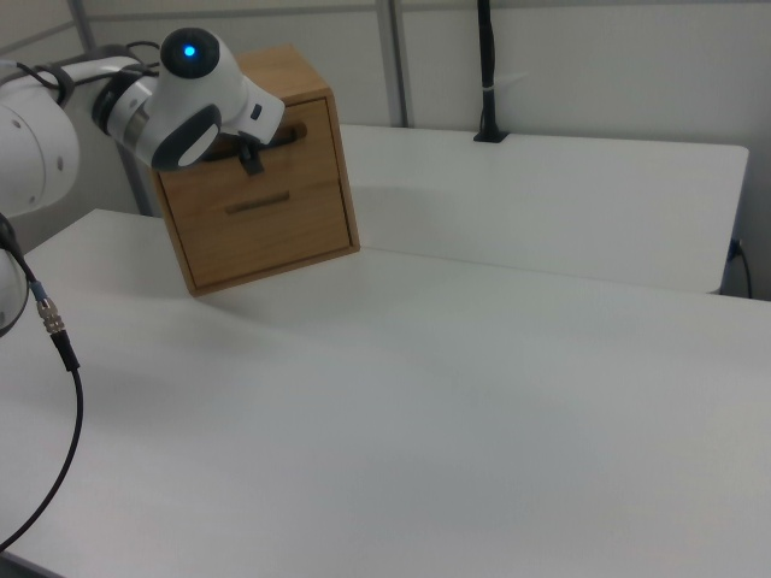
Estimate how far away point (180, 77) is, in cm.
87.2
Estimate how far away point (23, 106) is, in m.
0.709
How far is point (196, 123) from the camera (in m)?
0.917
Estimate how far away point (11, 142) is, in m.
0.669
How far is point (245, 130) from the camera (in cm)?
101.7
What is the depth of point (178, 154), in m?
0.922
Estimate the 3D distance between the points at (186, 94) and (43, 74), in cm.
15.6
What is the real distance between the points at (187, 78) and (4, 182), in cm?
28.3
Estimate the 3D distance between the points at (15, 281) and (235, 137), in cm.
54.1
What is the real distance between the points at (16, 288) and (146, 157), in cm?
35.1
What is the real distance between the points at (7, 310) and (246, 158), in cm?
56.2
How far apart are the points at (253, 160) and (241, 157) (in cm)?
2.2
